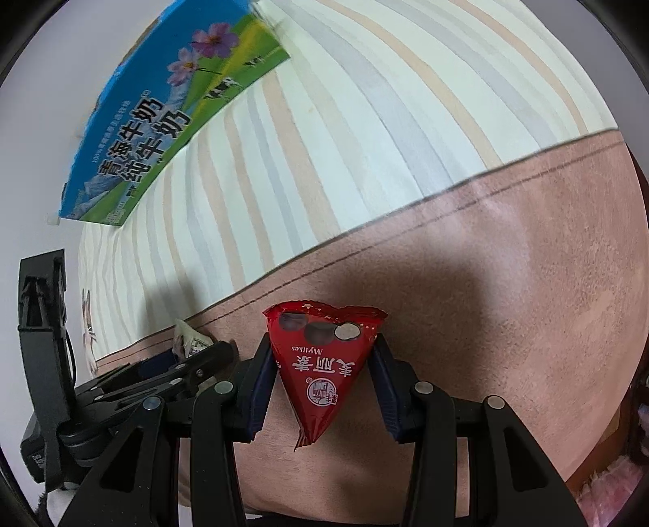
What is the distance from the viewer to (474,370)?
0.352ft

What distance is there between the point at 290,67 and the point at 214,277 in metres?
0.18

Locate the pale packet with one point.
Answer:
[188,340]

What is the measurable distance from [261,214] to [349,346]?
10.6cm

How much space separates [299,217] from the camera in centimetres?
14.9

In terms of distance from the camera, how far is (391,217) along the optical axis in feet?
0.42

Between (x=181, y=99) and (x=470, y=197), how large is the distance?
0.22 m

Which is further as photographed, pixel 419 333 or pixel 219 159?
pixel 219 159

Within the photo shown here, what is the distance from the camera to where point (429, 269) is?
12.0cm

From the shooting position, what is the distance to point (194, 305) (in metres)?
0.19

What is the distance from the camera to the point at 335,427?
139mm

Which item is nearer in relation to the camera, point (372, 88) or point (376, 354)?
point (376, 354)

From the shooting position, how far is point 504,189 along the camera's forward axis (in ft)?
0.34

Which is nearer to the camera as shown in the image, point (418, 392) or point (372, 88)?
point (418, 392)

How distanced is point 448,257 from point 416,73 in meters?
0.12

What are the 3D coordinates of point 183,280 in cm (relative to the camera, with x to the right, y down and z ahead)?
(-11.9, 0.6, 19.3)

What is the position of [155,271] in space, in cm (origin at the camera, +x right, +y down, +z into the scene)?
(-16.7, -0.2, 21.4)

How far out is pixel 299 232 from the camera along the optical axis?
14.9 cm
